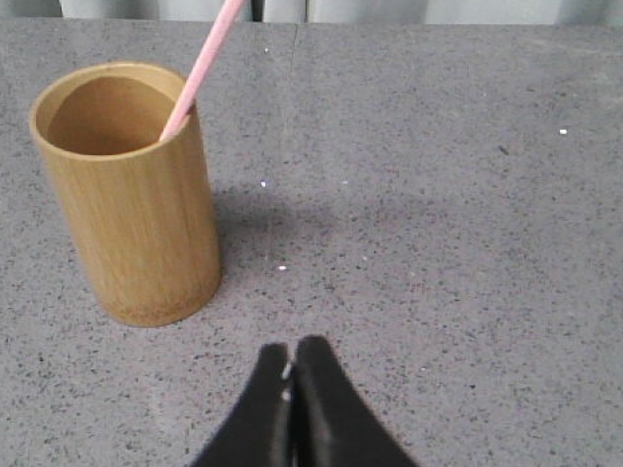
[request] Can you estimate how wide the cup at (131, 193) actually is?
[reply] 2.9 inches
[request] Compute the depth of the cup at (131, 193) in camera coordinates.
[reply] 12.0 inches
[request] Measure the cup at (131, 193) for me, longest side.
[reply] 5.8 inches
